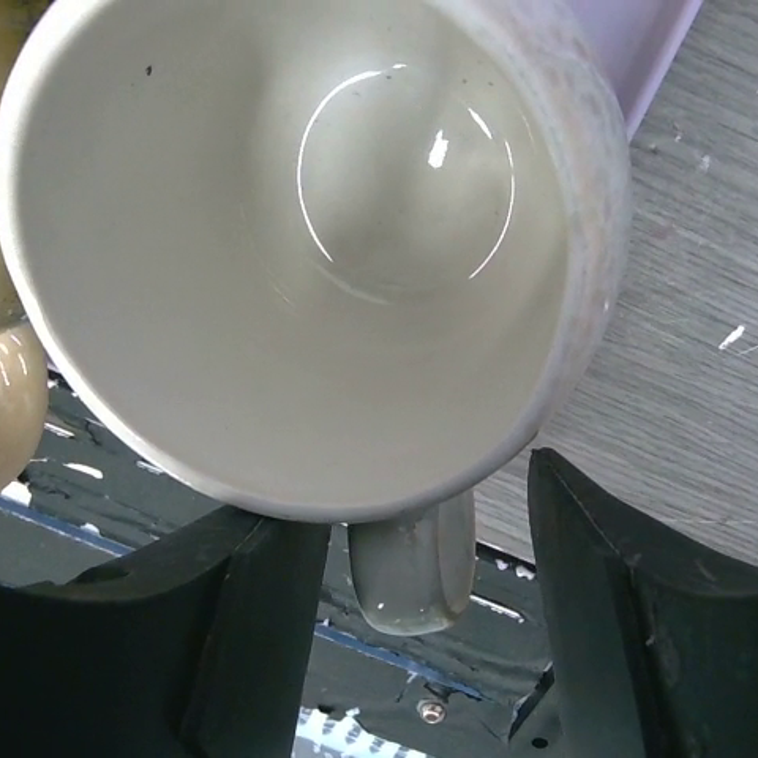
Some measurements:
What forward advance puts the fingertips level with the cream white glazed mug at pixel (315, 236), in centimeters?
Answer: Along the gripper's pointing direction, the cream white glazed mug at pixel (315, 236) lies ahead of the fingertips by 3.8 centimeters.
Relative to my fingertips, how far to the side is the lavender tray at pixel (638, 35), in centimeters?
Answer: Measured left/right from the fingertips, the lavender tray at pixel (638, 35) sits 4.6 centimeters right.
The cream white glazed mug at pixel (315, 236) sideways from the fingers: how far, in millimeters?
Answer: The lateral shift required before the jaws line up with the cream white glazed mug at pixel (315, 236) is 27 millimeters left.
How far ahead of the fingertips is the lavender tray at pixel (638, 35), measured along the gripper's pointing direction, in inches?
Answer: Projected onto the approach axis, the distance from the fingertips to the lavender tray at pixel (638, 35) comes to 2.5 inches.
